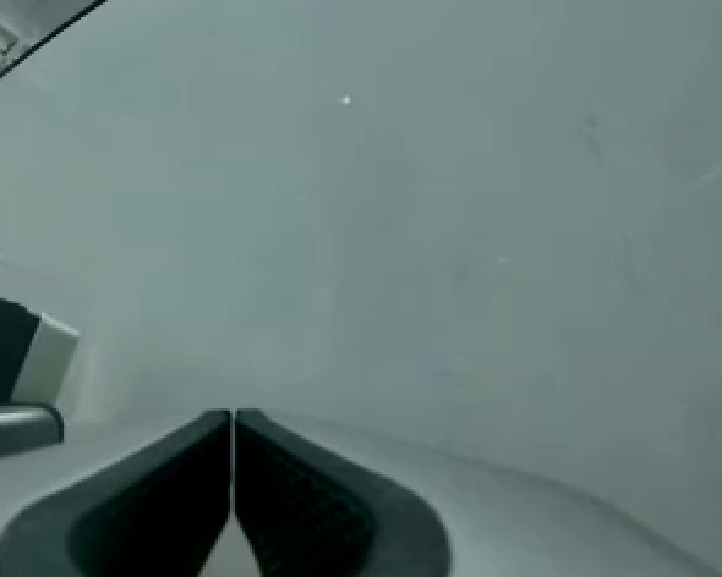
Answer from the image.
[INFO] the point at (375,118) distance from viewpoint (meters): 0.196
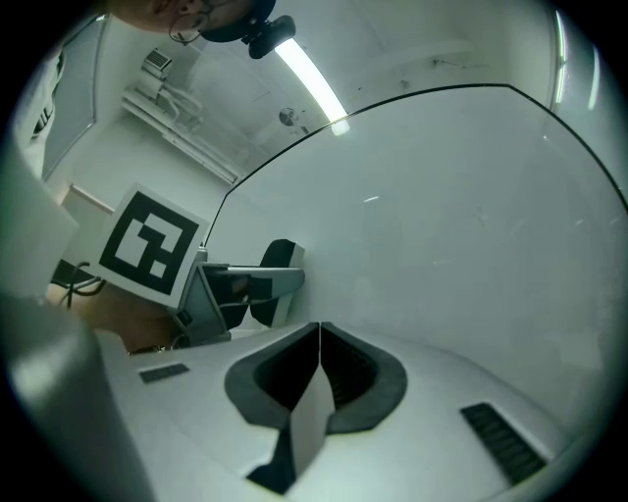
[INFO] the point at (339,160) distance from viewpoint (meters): 0.265
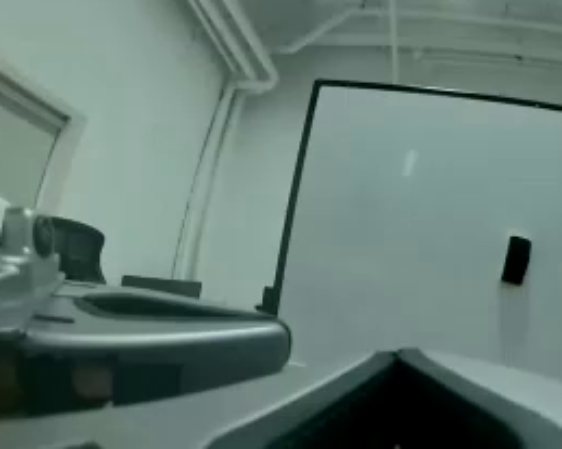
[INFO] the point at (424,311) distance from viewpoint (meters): 0.668
